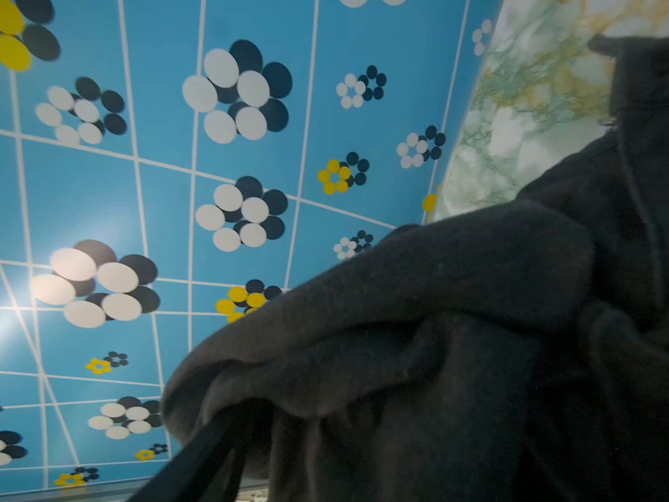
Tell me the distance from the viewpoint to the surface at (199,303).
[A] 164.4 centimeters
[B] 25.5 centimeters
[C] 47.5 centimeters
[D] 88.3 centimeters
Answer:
C
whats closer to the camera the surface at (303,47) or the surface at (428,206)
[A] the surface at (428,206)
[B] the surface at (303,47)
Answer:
B
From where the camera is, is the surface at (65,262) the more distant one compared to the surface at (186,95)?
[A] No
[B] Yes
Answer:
B
